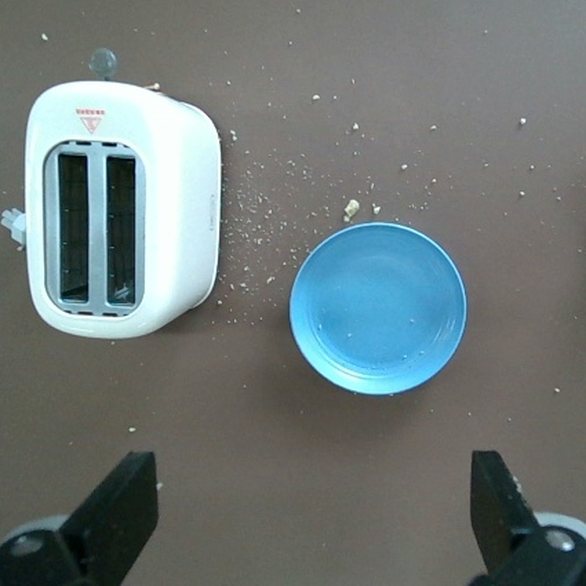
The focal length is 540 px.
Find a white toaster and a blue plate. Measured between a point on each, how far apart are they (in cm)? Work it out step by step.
White toaster: pixel (123, 228), depth ≈ 47.1 cm
Blue plate: pixel (378, 308), depth ≈ 61.9 cm
Offset in the image plane ≈ 24.8 cm
Depth offset = 61.9 − 47.1 = 14.8 cm
Straight-line distance = √(offset in the image plane² + depth offset²) = √(24.8² + 14.8²) = 28.9 cm
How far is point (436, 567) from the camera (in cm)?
67.2
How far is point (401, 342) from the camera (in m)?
0.62
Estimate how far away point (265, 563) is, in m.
0.68
